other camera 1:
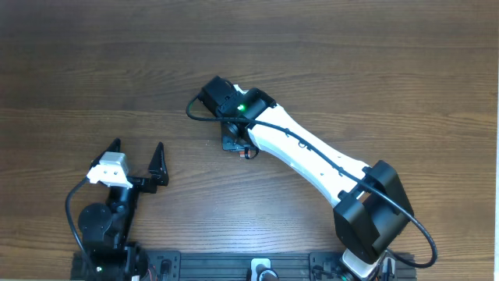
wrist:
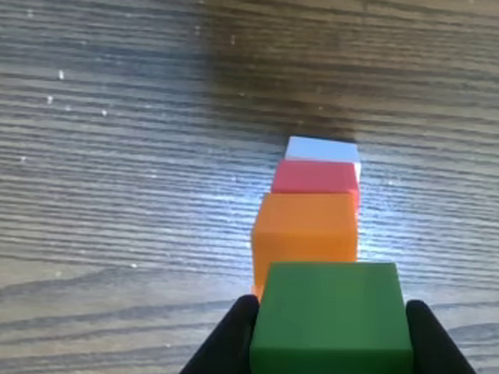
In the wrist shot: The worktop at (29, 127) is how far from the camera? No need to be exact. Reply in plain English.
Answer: I'd say 205 millimeters.
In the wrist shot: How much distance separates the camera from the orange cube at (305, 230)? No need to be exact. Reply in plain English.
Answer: The camera is 122 millimeters from the orange cube at (305, 230).
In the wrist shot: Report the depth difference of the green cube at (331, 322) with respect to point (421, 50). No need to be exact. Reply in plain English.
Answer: Roughly -93 millimeters.
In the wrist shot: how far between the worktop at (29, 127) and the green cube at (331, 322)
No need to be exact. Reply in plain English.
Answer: Close to 165 millimeters.
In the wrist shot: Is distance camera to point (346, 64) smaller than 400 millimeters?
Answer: yes
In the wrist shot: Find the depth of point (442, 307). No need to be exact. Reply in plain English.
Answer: I'd estimate 206 millimeters.
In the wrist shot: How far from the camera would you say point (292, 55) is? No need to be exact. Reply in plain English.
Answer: Maybe 181 millimeters.
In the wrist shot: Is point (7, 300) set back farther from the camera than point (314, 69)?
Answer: yes
